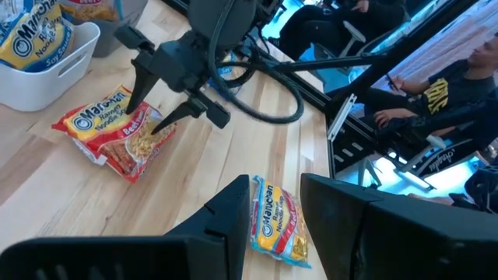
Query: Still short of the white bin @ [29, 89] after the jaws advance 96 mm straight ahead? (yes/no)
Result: Yes
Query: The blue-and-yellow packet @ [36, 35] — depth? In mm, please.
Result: 274
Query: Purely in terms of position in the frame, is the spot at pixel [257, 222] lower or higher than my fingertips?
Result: Lower
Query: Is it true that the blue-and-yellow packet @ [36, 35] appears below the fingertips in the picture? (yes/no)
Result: No
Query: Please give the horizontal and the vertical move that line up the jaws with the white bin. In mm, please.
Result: 264 left, 15 up
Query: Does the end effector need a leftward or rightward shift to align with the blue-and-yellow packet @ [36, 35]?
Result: left
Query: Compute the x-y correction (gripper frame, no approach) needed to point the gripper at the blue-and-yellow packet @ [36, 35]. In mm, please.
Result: 247 left, 73 up
